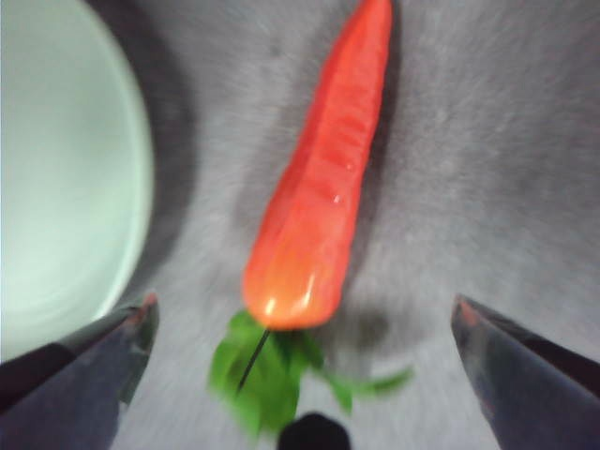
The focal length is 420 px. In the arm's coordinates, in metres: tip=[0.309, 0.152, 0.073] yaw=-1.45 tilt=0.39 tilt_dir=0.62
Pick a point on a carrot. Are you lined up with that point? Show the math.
Carrot: at (319, 187)
Going straight down, the gripper lands at: (322, 287)
Offset right in the image ≈ -0.001 m
Offset up in the image ≈ 0.039 m
Image right, in the arm's axes = (cos(yaw), sin(yaw)) = (cos(-1.45), sin(-1.45)) = (0.121, -0.993)
Image up, in the arm's axes = (-sin(yaw), cos(yaw)) = (0.993, 0.121)
Move = offset right × image right + offset up × image up = -0.001 × (0.121, -0.993) + 0.039 × (0.993, 0.121) = (0.039, 0.006) m
Goal = tip + move = (0.309, 0.152) + (0.039, 0.006) = (0.348, 0.158) m
Length of the move = √(0.039² + 0.006²) = 0.039 m
Lined up (within 0.02 m)? 0.039 ≥ 0.02, so no
